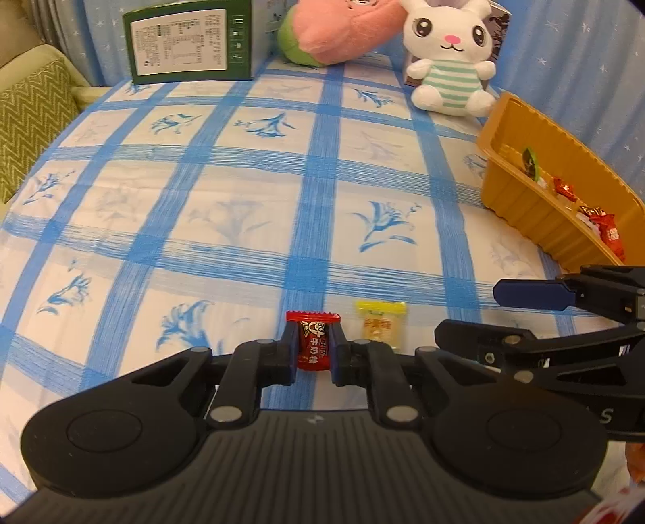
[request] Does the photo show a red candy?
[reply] yes
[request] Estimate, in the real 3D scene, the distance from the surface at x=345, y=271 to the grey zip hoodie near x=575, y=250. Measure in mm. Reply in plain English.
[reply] This image doesn't seem to have a grey zip hoodie in it.
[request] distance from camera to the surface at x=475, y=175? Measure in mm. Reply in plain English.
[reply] Depth: 284 mm.
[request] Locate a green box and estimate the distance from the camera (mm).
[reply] x=189, y=42, 309 mm
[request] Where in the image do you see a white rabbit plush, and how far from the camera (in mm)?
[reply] x=449, y=61, 294 mm
